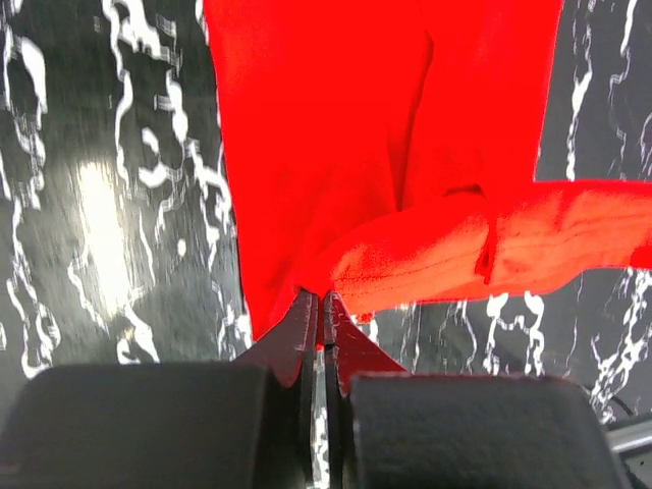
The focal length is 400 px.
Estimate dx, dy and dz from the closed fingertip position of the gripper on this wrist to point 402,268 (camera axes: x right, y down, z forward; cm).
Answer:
(3.3, -1.1, 1.6)

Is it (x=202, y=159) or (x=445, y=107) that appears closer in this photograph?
(x=202, y=159)

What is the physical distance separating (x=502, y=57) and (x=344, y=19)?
0.116 m

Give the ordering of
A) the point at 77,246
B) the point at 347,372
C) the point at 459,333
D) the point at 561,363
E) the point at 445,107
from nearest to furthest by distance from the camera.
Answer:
the point at 347,372
the point at 77,246
the point at 445,107
the point at 459,333
the point at 561,363

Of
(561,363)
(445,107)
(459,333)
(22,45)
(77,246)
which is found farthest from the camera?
(561,363)

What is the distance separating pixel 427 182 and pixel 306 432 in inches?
9.72

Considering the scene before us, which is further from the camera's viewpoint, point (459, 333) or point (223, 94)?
point (459, 333)

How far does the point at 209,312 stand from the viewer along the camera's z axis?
0.276 m

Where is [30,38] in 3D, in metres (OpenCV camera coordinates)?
(-0.153, -0.108, 0.203)

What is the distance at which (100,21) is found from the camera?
209mm

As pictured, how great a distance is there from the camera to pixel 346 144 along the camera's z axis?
0.258 m

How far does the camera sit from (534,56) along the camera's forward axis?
0.912ft

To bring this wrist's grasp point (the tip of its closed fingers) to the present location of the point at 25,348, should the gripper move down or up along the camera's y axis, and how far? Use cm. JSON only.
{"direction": "down", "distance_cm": 4.4}

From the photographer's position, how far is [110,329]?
10.21 inches

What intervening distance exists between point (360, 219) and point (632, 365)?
390 millimetres

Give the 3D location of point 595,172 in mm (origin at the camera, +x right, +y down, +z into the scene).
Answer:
(231, -65, 339)

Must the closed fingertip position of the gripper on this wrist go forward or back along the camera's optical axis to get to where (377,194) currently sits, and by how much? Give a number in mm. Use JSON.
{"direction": "forward", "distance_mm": 122}

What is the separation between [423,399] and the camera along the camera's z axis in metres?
0.032

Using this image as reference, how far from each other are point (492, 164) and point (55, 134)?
28.5 cm

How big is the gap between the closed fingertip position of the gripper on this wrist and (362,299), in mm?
18

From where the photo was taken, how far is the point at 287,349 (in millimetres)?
87

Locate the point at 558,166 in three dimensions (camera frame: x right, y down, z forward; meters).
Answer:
(0.191, -0.067, 0.325)

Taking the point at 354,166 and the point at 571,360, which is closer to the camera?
the point at 354,166

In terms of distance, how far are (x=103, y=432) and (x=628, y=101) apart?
42.1cm

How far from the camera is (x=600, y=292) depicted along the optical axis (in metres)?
0.387

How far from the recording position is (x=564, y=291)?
1.220 ft

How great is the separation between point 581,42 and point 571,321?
25.0 centimetres
